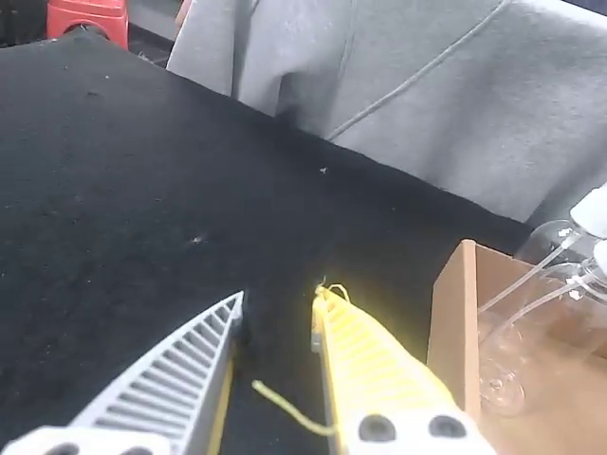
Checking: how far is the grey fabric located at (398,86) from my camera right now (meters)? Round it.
Depth: 0.42m.
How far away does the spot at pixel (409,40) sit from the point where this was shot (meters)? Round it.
Maybe 0.40m.
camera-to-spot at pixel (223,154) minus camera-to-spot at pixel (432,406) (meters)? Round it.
Around 0.34m deeper.
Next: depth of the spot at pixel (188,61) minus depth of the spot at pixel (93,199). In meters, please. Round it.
0.18m more distance.
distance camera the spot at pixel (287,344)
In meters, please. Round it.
Somewhere near 0.27m.
